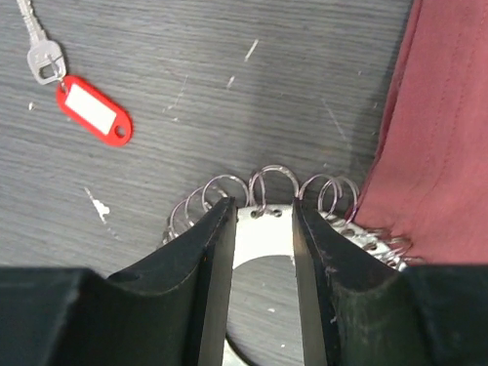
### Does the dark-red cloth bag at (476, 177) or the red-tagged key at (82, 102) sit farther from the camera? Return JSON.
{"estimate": "red-tagged key"}

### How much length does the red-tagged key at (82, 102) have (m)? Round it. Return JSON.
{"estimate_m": 0.05}

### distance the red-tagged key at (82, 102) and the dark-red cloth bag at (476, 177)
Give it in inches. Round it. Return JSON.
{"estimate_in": 7}

